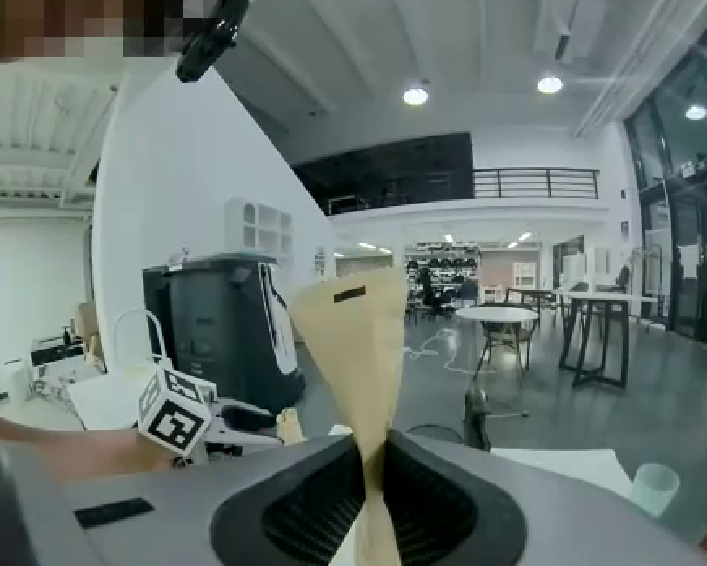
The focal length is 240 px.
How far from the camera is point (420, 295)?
18.691 feet

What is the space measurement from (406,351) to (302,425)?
179.9 centimetres

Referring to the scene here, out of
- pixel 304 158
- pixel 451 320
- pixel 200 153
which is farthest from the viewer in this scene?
pixel 304 158

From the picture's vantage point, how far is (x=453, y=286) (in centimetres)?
599.0

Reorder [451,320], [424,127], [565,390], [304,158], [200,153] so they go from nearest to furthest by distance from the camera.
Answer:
[565,390] → [200,153] → [451,320] → [424,127] → [304,158]

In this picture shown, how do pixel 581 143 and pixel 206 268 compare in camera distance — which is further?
pixel 581 143

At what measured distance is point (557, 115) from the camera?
14.653 feet

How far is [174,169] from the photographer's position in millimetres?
2088

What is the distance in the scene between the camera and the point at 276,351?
1.56 m

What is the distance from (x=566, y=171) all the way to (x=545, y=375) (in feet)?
19.28

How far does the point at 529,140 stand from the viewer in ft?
16.56

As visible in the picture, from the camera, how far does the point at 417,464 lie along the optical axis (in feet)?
0.24

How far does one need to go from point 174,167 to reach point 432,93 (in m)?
6.42

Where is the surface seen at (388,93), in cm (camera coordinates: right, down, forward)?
(85.1, -533.4, 602.9)

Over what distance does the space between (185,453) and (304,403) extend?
1646 millimetres

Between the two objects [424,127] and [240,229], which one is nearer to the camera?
[240,229]

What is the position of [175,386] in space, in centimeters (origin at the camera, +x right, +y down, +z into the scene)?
(-21.7, 11.8, 24.8)

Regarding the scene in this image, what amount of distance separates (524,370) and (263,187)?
390.3 cm

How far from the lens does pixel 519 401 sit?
1396 mm

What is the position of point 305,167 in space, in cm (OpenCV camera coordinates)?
(-159.3, -378.0, 778.9)

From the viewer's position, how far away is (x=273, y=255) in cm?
325.0

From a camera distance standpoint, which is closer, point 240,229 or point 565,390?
point 565,390

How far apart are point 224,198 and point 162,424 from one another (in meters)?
3.07
